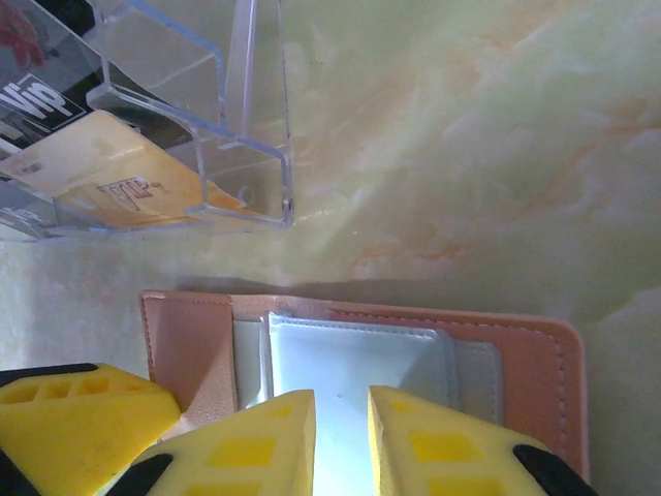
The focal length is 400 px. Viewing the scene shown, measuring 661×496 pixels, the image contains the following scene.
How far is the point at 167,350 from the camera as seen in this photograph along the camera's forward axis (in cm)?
16.3

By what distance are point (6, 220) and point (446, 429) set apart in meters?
0.240

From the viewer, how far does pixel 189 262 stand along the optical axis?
15.9 centimetres

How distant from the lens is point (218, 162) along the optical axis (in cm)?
14.3

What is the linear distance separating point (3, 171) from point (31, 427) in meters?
0.088

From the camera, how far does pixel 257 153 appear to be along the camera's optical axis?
13.1 cm

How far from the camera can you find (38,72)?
101 mm

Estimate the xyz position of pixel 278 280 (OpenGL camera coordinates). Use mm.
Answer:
(-18, -10, -130)

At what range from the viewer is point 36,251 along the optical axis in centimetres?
26.2

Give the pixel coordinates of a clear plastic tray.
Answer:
[258, 155]

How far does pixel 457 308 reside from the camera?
0.095 m

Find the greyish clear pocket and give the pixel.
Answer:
(351, 362)

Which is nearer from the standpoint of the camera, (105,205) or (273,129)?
(273,129)

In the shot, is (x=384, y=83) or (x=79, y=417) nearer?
(x=384, y=83)

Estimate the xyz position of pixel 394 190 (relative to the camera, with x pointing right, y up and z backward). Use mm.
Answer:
(15, 15, -103)

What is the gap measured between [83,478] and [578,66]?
183 millimetres

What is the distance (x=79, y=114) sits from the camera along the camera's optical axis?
114 mm

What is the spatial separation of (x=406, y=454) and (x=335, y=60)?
98 millimetres

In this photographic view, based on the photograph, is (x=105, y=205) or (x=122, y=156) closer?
(x=122, y=156)
